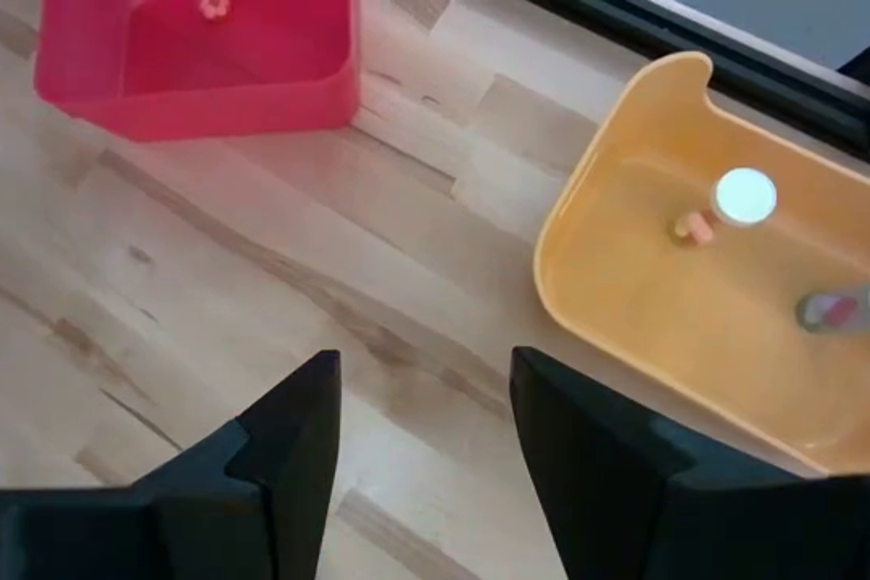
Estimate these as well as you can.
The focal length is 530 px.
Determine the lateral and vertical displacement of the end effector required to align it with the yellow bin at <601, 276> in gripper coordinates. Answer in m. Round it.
0.11 right; 0.04 down

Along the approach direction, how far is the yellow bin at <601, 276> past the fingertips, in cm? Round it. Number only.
19

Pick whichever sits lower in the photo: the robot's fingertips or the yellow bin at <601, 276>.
the robot's fingertips

